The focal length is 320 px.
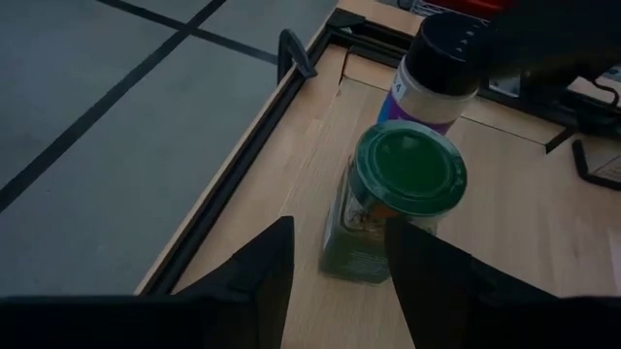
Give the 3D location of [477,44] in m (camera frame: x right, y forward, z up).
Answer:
(0.040, 0.076, 0.033)

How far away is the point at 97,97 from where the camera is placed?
1435 mm

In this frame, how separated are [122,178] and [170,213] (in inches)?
10.06

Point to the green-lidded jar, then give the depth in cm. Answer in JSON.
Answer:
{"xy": [394, 198], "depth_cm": 11.6}

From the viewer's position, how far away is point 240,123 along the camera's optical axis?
4.777 ft

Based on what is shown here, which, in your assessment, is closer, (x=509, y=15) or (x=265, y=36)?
(x=509, y=15)

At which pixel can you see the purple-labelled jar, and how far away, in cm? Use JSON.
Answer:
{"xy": [438, 72], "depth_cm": 16.4}

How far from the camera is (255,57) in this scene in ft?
5.605

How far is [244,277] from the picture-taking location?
65 millimetres

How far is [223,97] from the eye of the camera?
1.527m

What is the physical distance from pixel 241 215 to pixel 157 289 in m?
0.113

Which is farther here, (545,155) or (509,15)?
(545,155)

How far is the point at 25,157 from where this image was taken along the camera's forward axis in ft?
4.028

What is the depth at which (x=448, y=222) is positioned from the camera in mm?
402

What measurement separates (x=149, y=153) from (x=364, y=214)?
1380mm

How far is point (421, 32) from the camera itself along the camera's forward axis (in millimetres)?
167

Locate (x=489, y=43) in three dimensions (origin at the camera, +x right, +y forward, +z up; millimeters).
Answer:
(42, 75, 32)

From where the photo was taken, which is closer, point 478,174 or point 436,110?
point 436,110

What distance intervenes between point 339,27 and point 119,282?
104.1 centimetres
